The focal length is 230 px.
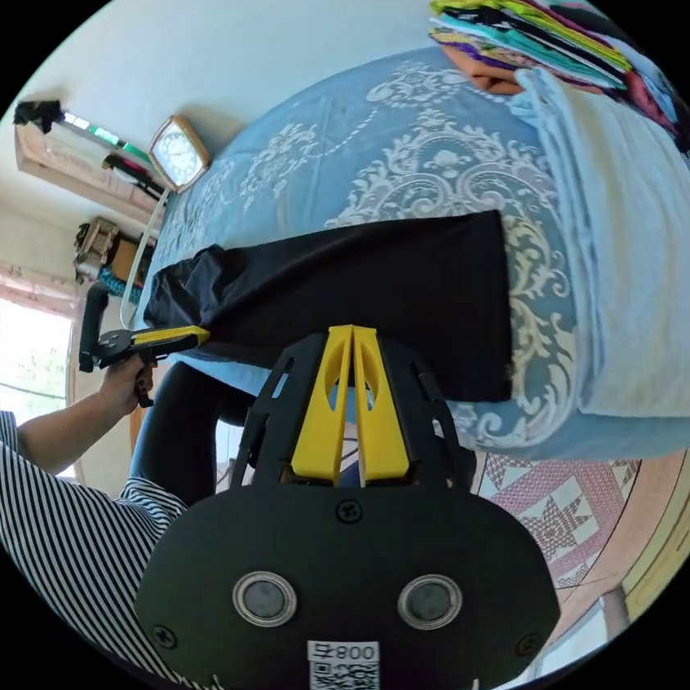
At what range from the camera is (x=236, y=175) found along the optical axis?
637 mm

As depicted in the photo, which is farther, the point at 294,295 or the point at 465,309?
the point at 294,295

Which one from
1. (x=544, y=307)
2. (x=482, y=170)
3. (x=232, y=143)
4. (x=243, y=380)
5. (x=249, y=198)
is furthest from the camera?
(x=232, y=143)

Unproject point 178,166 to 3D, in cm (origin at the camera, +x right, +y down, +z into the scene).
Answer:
(-99.5, -103.9, 88.2)

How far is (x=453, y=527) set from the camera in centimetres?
4.2

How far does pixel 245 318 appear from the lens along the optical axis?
1.303 ft

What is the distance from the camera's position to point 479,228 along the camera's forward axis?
8.70 inches

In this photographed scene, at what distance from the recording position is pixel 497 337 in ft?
0.671

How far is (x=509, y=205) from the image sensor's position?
21.6 centimetres

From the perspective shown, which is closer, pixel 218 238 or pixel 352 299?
pixel 352 299

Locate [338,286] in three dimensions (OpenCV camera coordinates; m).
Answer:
(-0.009, -0.079, 0.307)

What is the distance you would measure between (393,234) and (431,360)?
0.165 meters

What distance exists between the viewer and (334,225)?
355mm

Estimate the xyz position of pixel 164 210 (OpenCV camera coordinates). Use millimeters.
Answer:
(-1299, -947, 1159)

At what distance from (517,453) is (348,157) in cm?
56.1

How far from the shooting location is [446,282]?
0.238 metres

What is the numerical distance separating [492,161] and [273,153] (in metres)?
0.620

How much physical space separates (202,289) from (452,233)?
55.9 cm

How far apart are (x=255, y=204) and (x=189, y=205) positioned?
738 mm

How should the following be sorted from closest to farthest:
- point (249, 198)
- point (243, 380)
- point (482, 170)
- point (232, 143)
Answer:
point (482, 170)
point (243, 380)
point (249, 198)
point (232, 143)

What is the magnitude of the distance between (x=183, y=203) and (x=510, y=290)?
1.518 metres

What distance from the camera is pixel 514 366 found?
0.644 ft
